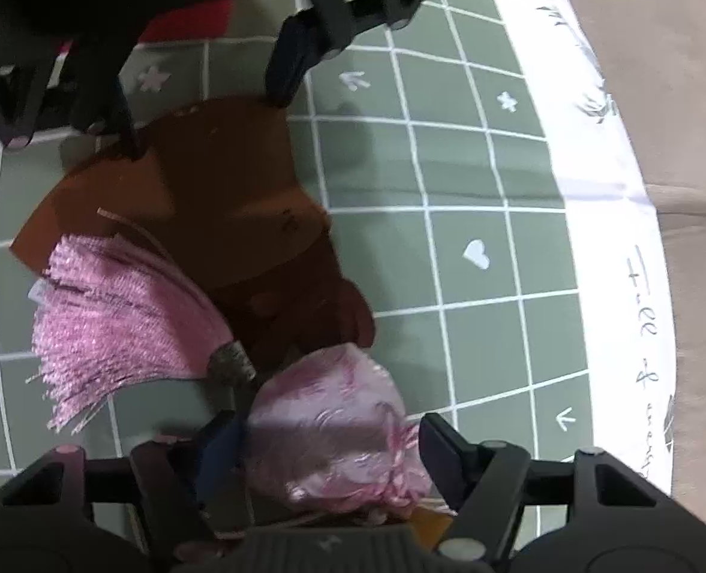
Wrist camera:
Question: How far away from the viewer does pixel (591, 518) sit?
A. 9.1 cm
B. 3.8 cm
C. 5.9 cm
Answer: C

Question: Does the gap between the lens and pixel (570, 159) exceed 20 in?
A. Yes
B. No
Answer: B

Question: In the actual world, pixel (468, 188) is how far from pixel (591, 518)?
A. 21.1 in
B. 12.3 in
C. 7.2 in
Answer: C

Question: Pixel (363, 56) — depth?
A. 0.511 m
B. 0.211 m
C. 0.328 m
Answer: B

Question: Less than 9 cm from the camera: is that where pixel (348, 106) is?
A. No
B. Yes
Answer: A

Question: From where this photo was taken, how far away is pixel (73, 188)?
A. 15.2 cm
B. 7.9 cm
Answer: A

